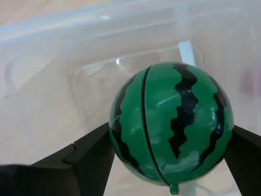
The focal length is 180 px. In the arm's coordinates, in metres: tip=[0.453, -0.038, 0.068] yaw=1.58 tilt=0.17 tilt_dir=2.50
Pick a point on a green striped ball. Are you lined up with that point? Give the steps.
Green striped ball: at (171, 125)
Going straight down, the gripper lands at: (170, 130)
Error right in the image ≈ -0.006 m
Error up in the image ≈ 0.015 m
Image right, in the arm's axes = (cos(yaw), sin(yaw)) = (cos(1.58), sin(1.58)) = (-0.009, 1.000)
Image up, in the arm's axes = (-sin(yaw), cos(yaw)) = (-1.000, -0.009)
Move = error right × image right + error up × image up = -0.006 × (-0.009, 1.000) + 0.015 × (-1.000, -0.009) = (-0.015, -0.006) m
Goal = tip + move = (0.453, -0.038) + (-0.015, -0.006) = (0.438, -0.044) m
Distance to move = √((-0.015)² + (-0.006)²) = 0.016 m
Lined up (within 0.02 m)? 0.016 < 0.02, so yes
